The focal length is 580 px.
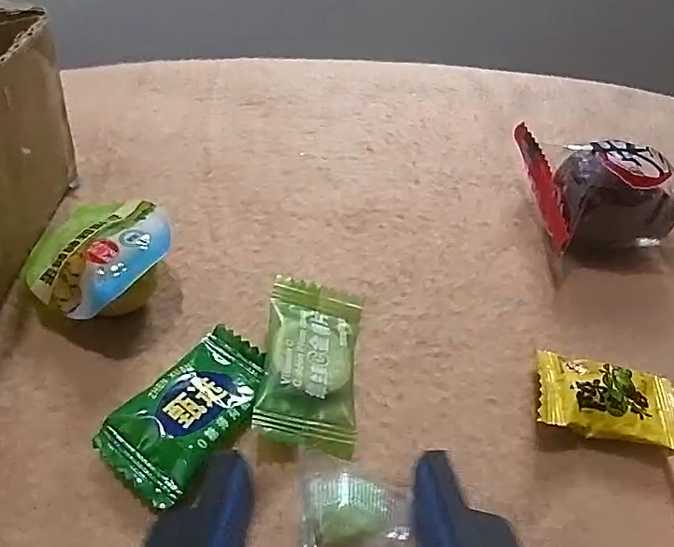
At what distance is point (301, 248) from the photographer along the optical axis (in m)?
0.173

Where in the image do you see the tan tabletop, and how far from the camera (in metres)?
[344, 148], 0.211 metres

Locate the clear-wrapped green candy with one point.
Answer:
[351, 510]

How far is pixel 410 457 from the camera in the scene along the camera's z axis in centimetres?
12.9

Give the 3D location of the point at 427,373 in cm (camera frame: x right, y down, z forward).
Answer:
(2.4, 2.6, 14.7)

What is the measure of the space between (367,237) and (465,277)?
3.2 centimetres

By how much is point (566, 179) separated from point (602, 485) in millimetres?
97

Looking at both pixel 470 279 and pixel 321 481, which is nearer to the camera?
pixel 321 481

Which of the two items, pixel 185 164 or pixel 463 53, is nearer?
pixel 185 164

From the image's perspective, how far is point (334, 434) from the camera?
0.424 ft

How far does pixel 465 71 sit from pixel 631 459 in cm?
20.3

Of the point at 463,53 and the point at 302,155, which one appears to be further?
the point at 463,53

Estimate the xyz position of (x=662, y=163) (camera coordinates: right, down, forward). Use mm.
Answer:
(110, -39, 171)

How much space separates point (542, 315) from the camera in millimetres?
165

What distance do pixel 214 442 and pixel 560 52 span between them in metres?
0.767

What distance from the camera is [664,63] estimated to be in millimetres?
740

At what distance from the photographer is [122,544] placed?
0.107 m

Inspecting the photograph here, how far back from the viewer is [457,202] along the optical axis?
0.196 m

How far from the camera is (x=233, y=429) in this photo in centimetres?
12.7
